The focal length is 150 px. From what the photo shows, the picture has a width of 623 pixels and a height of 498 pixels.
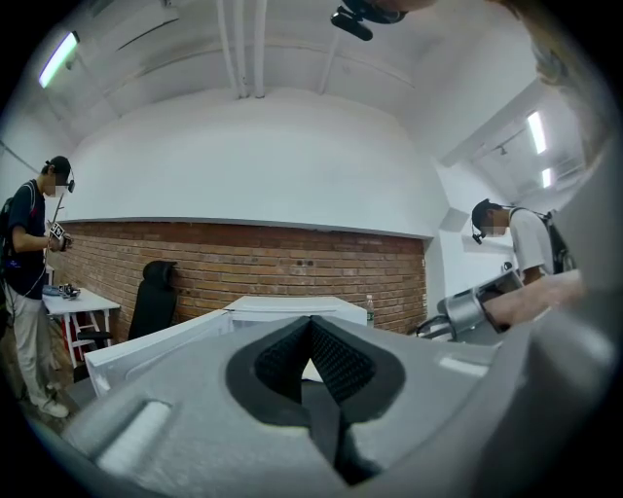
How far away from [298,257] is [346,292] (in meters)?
0.406

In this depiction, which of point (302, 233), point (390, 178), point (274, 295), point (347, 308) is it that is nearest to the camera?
point (347, 308)

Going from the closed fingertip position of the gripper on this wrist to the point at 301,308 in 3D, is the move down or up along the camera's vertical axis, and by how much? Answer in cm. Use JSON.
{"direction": "down", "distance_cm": 14.1}

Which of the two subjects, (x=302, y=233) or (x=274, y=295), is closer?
(x=274, y=295)

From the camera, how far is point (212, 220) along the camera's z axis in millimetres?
795

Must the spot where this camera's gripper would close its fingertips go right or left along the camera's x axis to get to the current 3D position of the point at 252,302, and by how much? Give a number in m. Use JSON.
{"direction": "left", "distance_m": 0.231}

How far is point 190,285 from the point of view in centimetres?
77.7

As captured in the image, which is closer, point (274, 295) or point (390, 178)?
point (274, 295)

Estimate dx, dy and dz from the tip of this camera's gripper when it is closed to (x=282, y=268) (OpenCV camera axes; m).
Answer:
(-0.196, 0.085, 0.814)

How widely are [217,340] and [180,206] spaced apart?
3.512ft

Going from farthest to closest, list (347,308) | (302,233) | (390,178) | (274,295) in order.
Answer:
(390,178) → (302,233) → (274,295) → (347,308)

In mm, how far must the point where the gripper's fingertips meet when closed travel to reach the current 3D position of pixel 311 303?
443

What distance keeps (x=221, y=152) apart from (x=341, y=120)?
44.43 inches

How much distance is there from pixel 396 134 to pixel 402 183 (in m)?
0.774

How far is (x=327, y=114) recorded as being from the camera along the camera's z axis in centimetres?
113.6

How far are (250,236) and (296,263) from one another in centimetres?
34.8

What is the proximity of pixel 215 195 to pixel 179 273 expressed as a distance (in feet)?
1.869

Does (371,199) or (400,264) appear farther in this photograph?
(400,264)

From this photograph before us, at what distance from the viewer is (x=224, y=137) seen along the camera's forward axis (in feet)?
2.884

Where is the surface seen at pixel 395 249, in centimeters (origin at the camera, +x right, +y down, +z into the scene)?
(69.6, 1.7, 112.9)

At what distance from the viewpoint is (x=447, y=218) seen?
98.5 centimetres

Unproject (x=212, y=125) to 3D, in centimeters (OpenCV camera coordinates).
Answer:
(-83.7, -102.6, 88.2)

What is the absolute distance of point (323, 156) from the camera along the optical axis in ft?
3.293

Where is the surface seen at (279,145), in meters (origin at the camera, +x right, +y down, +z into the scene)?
(-0.239, -0.759, 0.950)

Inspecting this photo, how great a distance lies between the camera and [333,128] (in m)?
1.097

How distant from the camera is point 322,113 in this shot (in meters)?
1.128

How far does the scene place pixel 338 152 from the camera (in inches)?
40.99
